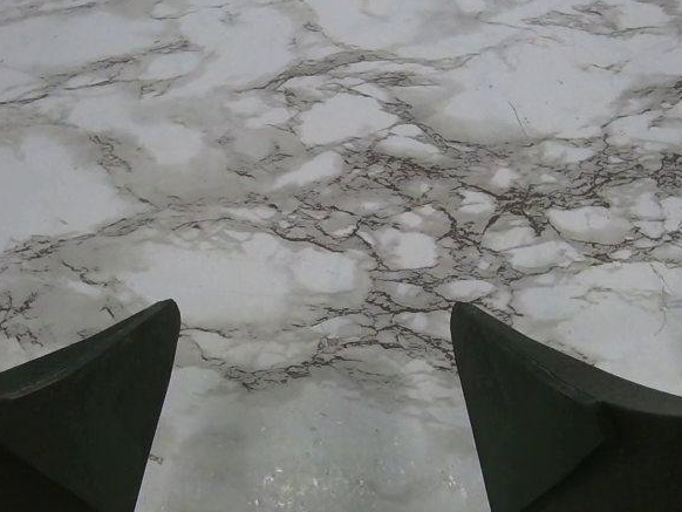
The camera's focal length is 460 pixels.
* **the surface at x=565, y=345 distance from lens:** 19.9 centimeters
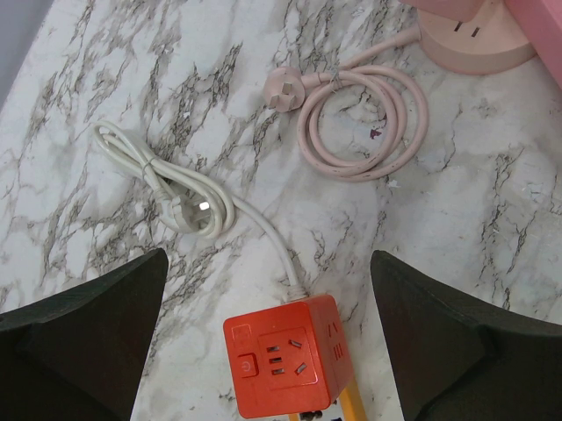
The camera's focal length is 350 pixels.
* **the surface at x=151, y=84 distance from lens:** 38.6 centimeters
